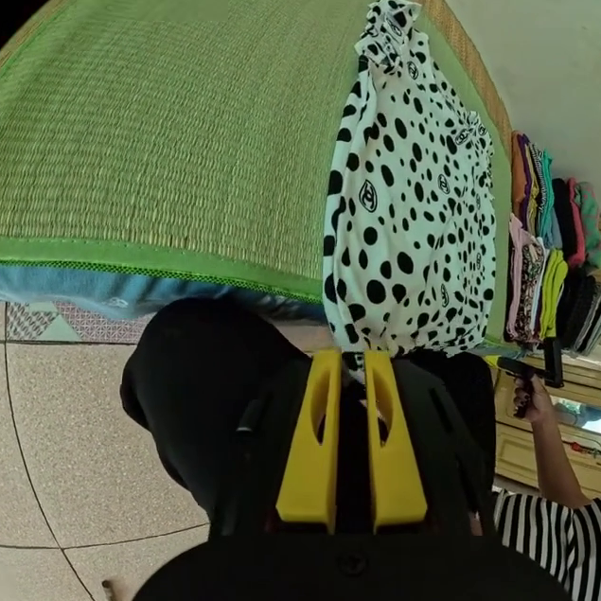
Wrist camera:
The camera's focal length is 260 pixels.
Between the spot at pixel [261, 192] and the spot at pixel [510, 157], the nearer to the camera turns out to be the spot at pixel [261, 192].
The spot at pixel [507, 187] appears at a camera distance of 79.2 centimeters.
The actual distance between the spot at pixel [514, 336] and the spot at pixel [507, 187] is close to 59.0 centimeters.
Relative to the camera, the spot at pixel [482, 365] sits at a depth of 58.4 centimeters.
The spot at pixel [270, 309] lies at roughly 28.8 centimeters from the camera.
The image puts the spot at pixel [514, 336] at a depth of 78.6 centimeters.
